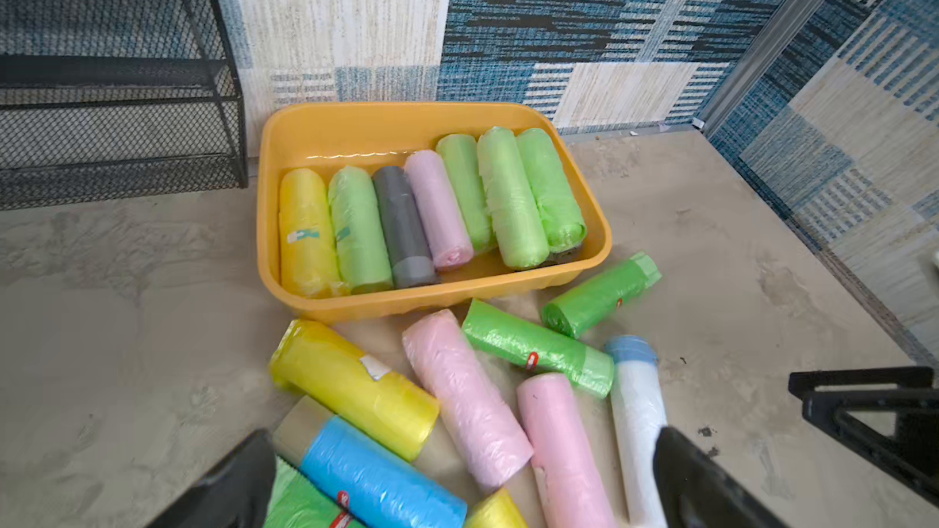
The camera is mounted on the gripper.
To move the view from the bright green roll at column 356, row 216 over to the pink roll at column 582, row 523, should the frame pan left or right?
right
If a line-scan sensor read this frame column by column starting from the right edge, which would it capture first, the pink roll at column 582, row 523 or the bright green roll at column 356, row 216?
the pink roll
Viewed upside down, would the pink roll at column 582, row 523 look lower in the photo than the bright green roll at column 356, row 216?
no
